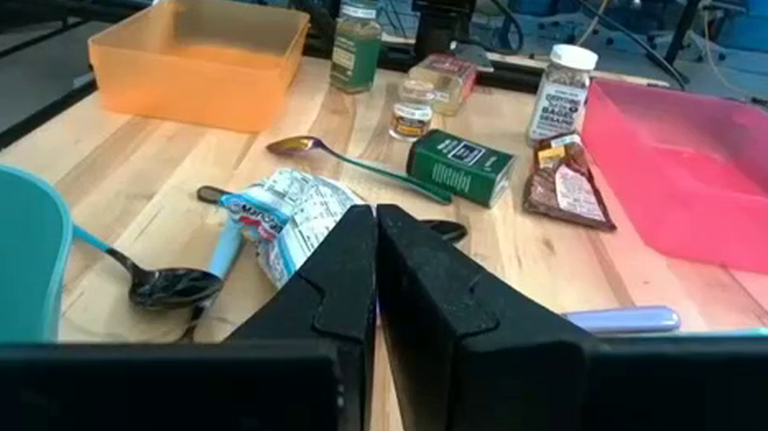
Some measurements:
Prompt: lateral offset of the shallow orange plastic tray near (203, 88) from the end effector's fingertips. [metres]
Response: Lining my fingers up with the shallow orange plastic tray near (203, 88) takes a sideways move of 0.139 metres left.

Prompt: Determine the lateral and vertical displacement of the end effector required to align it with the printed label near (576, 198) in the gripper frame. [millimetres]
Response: To center the printed label near (576, 198) on the tool axis, the gripper moves 206 millimetres right and 158 millimetres down.

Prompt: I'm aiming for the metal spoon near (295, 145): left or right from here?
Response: To center on the metal spoon near (295, 145), the arm must translate left.

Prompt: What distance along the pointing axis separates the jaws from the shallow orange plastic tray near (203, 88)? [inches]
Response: In the gripper's forward direction, the gap from the tips to the shallow orange plastic tray near (203, 88) measures 15.8 inches.

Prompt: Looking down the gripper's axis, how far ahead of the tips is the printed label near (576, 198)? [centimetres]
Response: In the gripper's forward direction, the gap from the tips to the printed label near (576, 198) measures 34.5 centimetres.

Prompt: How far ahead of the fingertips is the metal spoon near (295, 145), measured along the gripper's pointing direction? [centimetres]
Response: Projected onto the approach axis, the distance from the fingertips to the metal spoon near (295, 145) comes to 36.7 centimetres.

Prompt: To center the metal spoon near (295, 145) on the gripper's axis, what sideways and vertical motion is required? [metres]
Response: The sideways and vertical offset from the gripper's axis to the metal spoon near (295, 145) is 0.050 metres left and 0.116 metres down.

